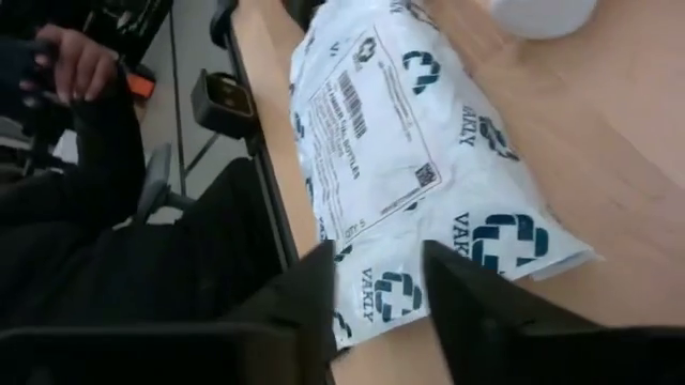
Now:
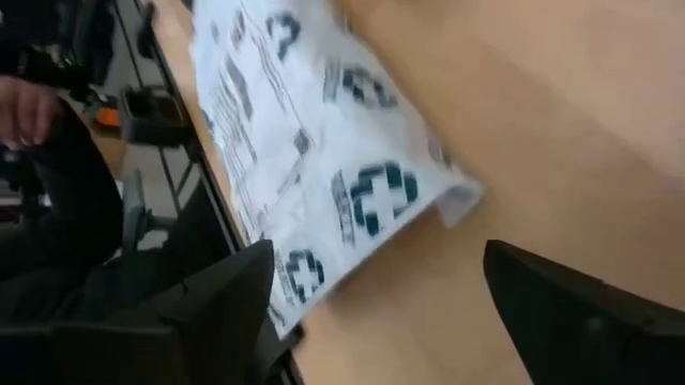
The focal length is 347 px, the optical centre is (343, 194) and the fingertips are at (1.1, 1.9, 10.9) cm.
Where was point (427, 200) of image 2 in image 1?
[556, 258]
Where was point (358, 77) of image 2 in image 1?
[490, 127]
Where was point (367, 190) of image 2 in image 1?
[492, 235]
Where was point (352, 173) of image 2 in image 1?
[480, 217]
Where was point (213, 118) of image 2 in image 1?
[307, 123]
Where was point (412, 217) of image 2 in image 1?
[536, 269]
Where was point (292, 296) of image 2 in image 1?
[373, 313]
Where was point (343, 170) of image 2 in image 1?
[470, 211]
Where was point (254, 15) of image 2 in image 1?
[389, 46]
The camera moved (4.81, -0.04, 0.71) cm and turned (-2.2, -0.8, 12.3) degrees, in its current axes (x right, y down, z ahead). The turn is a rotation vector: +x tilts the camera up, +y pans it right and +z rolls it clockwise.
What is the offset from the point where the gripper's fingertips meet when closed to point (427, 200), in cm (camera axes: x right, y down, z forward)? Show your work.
In image 1: (556, 258)
Lens distortion: small
Corrected for the turn = (556, 258) rotated by (2.2, 0.8, -12.3) degrees = (569, 197)
Shift in x = 569 - 427 = 142 px
Pixels from centre = 569 - 343 = 226 px
Depth = (focal length * move right - pixels from centre * move ahead) / shift = (347 * 4.81 - 226 * 0.71) / 142 = (1669.07 - 160.46) / 142 = 1508.61 / 142 = 10.6 cm
Right of the camera = (x - centre x) * depth / focal length = (427 - 343) * 10.6 / 347 = 2.6 cm
Down from the camera = (y - centre y) * depth / focal length = (200 - 194) * 10.6 / 347 = 0.2 cm
Offset = (right, down, depth) - fingertips = (2.6, 0.2, 10.6) - (1.1, 1.9, 10.9) = (1.5, -1.7, -0.3) cm
Would closing now pinch that exact spot? maybe
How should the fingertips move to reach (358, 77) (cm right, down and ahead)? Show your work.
In image 1: (490, 127)
Lens distortion: small
Corrected for the turn = (490, 127) rotated by (2.2, 0.8, -12.3) degrees = (478, 82)
Shift in x = 478 - 358 = 120 px
Pixels from centre = 478 - 343 = 135 px
Depth = (focal length * move right - pixels from centre * move ahead) / shift = (347 * 4.81 - 135 * 0.71) / 120 = (1669.07 - 95.85) / 120 = 1573.22 / 120 = 13.1 cm
Right of the camera = (x - centre x) * depth / focal length = (358 - 343) * 13.1 / 347 = 0.6 cm
Down from the camera = (y - centre y) * depth / focal length = (77 - 194) * 13.1 / 347 = -4.4 cm
Offset = (right, down, depth) - fingertips = (0.6, -4.4, 13.1) - (1.1, 1.9, 10.9) = (-0.5, -6.3, 2.2) cm
Would closing now pinch that exact spot? no
